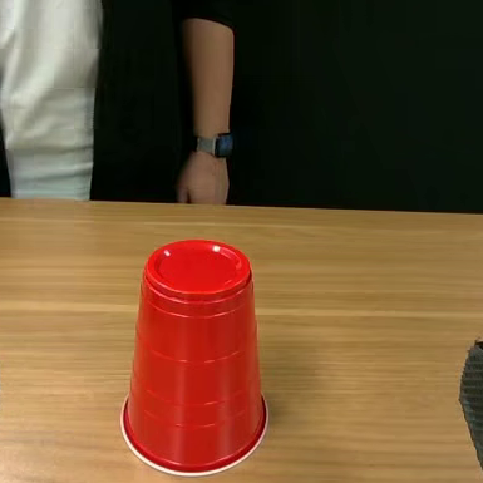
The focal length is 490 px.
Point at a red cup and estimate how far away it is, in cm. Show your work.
Location: (193, 418)
Edges: (134, 357), (257, 357)
Span in the image = 257 - 134 = 123 px
Actual span: about 7.1 cm
Distance = focal length * actual span / span in the image = 490 * 7.1 / 123 = 28.3 cm
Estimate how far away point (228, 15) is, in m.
0.675
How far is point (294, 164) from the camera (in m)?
0.924
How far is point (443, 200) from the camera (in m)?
1.017
